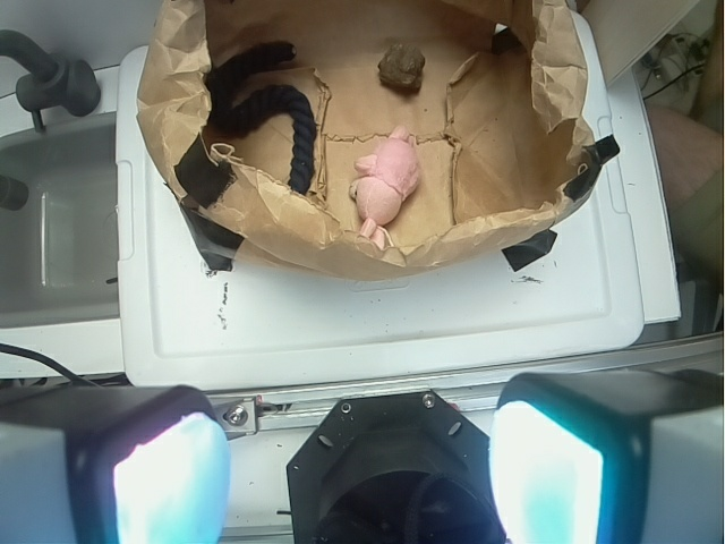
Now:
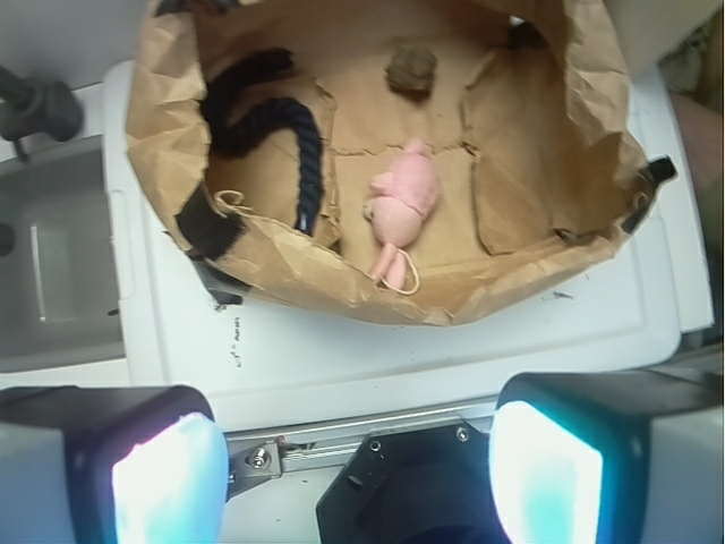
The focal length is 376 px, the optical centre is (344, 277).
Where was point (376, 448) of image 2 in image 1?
[347, 410]
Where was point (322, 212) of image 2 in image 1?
[311, 189]
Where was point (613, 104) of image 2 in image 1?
[571, 95]
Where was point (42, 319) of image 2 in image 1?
[43, 283]
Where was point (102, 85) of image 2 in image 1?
[119, 67]
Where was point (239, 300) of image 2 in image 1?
[229, 266]
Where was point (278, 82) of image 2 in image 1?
[280, 71]
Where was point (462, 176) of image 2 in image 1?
[443, 165]
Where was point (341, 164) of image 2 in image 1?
[332, 149]
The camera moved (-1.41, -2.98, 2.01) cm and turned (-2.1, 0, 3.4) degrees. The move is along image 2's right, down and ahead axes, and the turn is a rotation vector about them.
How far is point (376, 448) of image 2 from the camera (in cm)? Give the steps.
Match in image 1: (347, 410)
Lens distortion: small
With the camera's turn undone = (347, 410) rotated by (2.1, 0, -3.4) degrees = (354, 394)
Shift in y = 394 − 448 = -54 px
Pixels from centre = 394 − 277 = 117 px
Depth = (focal length × move down − pixels from centre × move ahead) / shift = (376 × (-2.98) − 117 × 2.01) / (-54) = (-1120.48 − 235.17) / (-54) = -1355.65 / (-54) = 25.1 cm
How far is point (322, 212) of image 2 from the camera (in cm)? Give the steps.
Match in image 1: (311, 189)
Lens distortion: small
With the camera's turn undone = (311, 189) rotated by (2.1, 0, -3.4) degrees = (305, 176)
Shift in y = 176 − 212 = -36 px
Pixels from centre = 176 − 277 = -101 px
Depth = (focal length × move down − pixels from centre × move ahead) / shift = (376 × (-2.98) − (-101) × 2.01) / (-36) = (-1120.48 − (-203.01)) / (-36) = -917.47 / (-36) = 25.5 cm
